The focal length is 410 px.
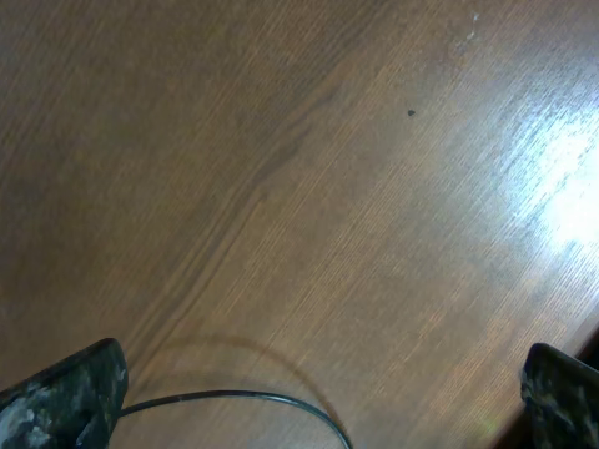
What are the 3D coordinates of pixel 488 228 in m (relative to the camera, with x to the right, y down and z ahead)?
(0.160, 0.004, 0.331)

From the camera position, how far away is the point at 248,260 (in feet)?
1.103

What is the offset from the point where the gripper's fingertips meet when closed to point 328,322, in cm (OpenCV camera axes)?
(2.0, 4.9, 25.1)

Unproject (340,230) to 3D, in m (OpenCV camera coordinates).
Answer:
(0.034, 0.005, 0.332)

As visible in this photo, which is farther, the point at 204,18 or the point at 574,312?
the point at 574,312

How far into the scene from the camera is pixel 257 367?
0.353m

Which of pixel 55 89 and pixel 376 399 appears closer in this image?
pixel 55 89

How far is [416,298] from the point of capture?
13.47 inches

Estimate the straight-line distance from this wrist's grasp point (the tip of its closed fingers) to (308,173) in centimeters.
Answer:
24.1

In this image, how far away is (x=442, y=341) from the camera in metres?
0.349

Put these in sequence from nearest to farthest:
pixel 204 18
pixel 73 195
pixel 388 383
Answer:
pixel 204 18 → pixel 73 195 → pixel 388 383

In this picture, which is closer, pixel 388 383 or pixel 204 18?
pixel 204 18

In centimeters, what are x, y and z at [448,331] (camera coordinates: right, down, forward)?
(13.1, 9.4, 34.8)

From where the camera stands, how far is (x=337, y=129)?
31.7cm

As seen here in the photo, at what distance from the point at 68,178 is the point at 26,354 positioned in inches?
6.10

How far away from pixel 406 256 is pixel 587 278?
0.542 feet

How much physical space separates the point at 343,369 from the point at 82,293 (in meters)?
0.228

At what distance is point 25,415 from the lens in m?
0.068

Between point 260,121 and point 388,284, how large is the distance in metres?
0.170

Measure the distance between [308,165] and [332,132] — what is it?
0.103 feet

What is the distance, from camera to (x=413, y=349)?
1.150 feet

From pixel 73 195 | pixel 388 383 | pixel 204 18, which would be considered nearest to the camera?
pixel 204 18

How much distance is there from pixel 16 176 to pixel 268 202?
19.6cm

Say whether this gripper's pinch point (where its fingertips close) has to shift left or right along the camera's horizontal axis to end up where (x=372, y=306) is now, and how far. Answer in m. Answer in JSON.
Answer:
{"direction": "right", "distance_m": 0.057}

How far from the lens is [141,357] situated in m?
0.351

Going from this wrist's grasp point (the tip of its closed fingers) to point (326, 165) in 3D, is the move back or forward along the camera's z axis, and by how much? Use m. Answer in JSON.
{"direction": "forward", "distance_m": 0.228}

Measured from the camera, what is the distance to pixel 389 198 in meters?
0.327
